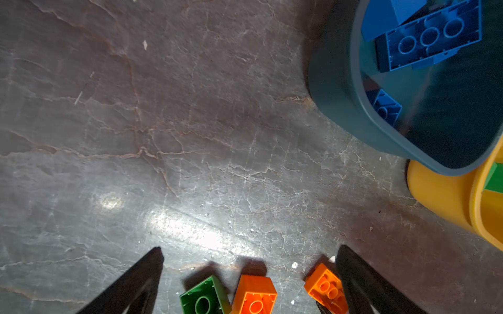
Input: which object is farther from the fingertips, the studded orange lego at x=255, y=297 or the dark teal container at x=446, y=132? just the name please.
Output: The dark teal container.
Input: Is the yellow container at x=456, y=197 or the green lego at x=205, y=300 located farther from the gripper's fingertips?
Output: The yellow container.
